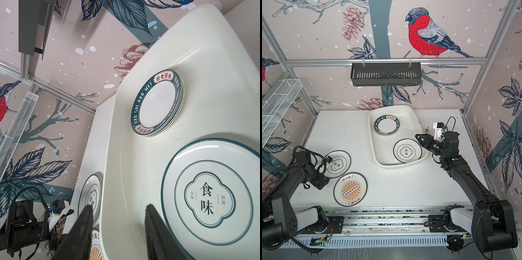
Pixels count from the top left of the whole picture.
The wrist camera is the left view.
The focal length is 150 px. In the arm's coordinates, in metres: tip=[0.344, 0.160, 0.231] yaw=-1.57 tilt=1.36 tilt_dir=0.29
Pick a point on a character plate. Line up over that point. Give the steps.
Character plate: pixel (226, 197)
Going straight down, the gripper lands at: (246, 238)
Offset right in the picture ≈ -0.001 m
Offset up in the picture ≈ 0.048 m
Picture right, in the arm's axes = (cos(yaw), sin(yaw)) = (cos(-1.57), sin(-1.57)) = (0.001, -1.000)
Picture up, in the arm's axes = (-sin(yaw), cos(yaw)) = (1.000, 0.001)
Move = offset right × picture right + offset up × picture up = -0.001 × (0.001, -1.000) + 0.048 × (1.000, 0.001) = (0.048, 0.001) m
New position = tip + move = (0.344, 0.160) + (0.048, 0.001) = (0.392, 0.161) m
Distance to move = √(0.048² + 0.001²) = 0.048 m
Lined up to begin with (within 0.02 m)? 0.048 ≥ 0.02, so no
